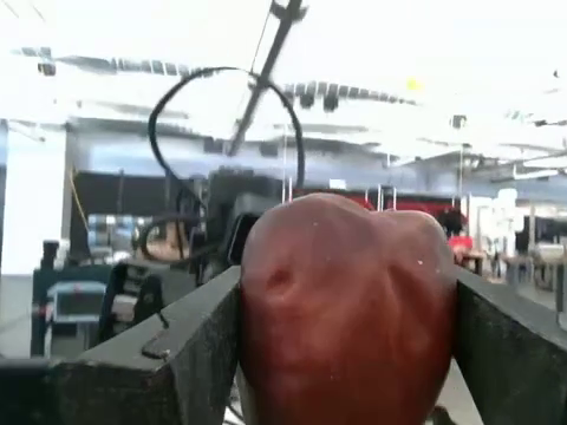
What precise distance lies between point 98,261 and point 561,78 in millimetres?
4640

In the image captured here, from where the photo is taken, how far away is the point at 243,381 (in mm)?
94

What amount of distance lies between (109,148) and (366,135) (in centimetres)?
320.6

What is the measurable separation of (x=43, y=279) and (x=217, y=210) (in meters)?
2.555

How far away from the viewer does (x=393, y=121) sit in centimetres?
476.2

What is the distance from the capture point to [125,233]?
257.0cm

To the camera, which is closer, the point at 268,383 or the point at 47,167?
the point at 268,383

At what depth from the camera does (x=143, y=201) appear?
435.6 cm

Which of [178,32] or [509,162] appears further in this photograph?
[509,162]

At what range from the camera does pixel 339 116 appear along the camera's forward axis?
15.687 ft

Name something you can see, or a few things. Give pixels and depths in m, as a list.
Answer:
- dark red fruit (346,309): 0.086 m

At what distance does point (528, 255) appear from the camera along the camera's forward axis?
10.640ft

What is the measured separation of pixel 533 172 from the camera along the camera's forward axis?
16.395 feet

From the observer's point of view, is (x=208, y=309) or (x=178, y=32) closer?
(x=208, y=309)

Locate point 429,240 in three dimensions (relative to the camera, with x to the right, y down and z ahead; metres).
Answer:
(0.037, 0.007, 0.094)

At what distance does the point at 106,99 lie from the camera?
4.559 metres

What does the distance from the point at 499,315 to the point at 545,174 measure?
239.63 inches

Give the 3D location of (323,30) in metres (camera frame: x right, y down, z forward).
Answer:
(0.354, -1.611, 3.323)
